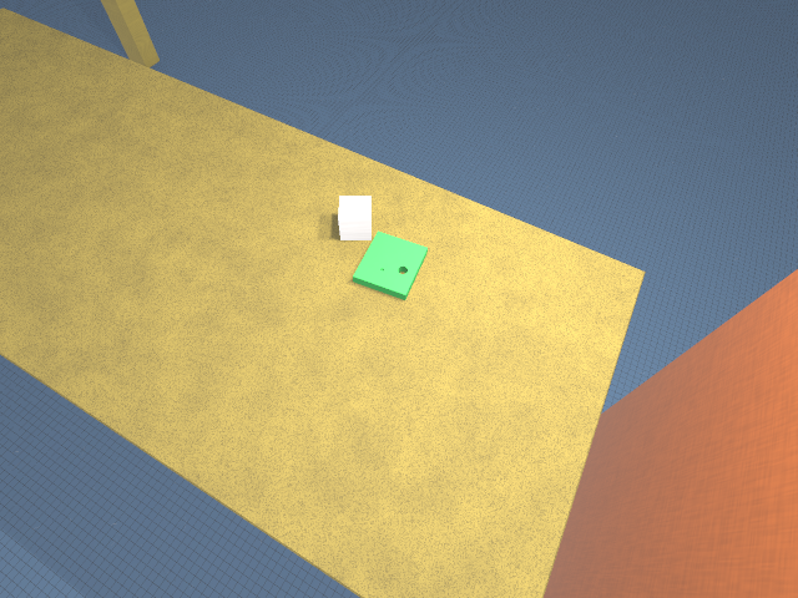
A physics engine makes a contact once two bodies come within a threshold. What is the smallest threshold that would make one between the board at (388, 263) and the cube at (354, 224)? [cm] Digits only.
0.6

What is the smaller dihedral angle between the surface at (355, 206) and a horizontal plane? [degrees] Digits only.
0

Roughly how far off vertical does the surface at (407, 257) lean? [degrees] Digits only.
90

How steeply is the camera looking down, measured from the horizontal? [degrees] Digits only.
58

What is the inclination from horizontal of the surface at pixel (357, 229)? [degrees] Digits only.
90

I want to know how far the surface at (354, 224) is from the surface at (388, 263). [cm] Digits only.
8.1

